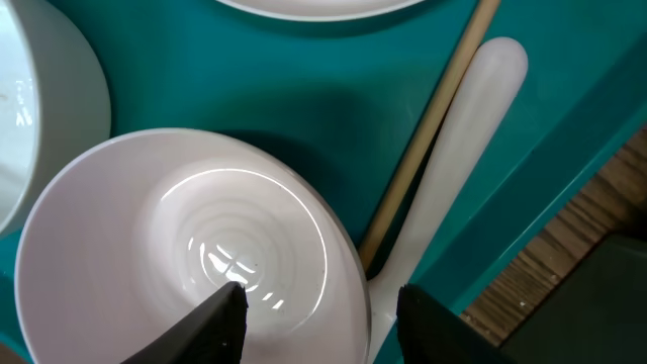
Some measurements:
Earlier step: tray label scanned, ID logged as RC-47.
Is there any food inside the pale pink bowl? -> No, it looks empty
which is nearer, the pale pink bowl at pixel (182, 252) or the spot at pixel (465, 152) -> spot at pixel (465, 152)
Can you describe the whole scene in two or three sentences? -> A teal tray sits on a brown wood-grain surface and holds a pale pink bowl, a white round dish and part of another pale one at the top. A thin wooden stick and a white handle-like utensil lie side by side next to the pink bowl. Two dark gripper fingers come in from the bottom edge.
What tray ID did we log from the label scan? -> RC-47
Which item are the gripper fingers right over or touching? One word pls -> Bowl
